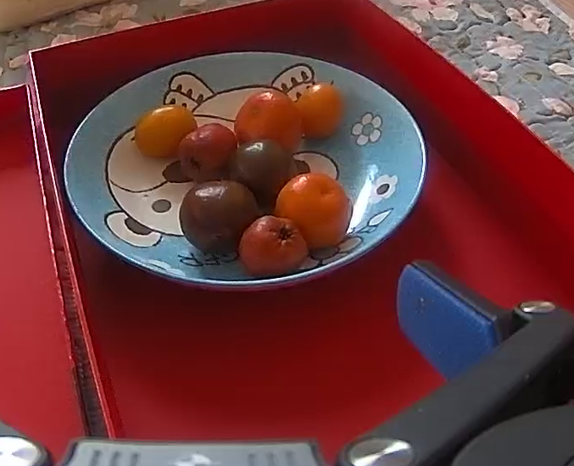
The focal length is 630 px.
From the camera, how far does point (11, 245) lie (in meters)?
0.334

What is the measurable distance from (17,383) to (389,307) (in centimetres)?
18.2

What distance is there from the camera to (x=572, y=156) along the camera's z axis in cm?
38.4

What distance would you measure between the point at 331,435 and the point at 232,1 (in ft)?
1.323

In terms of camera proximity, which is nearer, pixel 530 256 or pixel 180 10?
pixel 530 256

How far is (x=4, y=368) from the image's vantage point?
27.9cm

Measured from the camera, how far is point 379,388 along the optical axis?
11.05 inches

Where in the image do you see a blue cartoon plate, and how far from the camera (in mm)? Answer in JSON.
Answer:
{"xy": [398, 137], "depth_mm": 368}

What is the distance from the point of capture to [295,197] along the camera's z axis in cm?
31.6

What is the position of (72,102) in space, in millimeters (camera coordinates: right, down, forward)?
(-142, -85, 397)

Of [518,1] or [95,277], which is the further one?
[518,1]

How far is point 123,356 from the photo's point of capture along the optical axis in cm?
29.1

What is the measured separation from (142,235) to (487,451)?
293mm

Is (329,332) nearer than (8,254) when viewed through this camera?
Yes

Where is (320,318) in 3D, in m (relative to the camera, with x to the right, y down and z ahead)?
(0.017, 0.042, 0.308)

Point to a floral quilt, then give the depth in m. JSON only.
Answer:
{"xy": [533, 26], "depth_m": 0.506}

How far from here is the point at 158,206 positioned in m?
0.356

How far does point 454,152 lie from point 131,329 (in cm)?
21.6

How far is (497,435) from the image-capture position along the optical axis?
64 mm
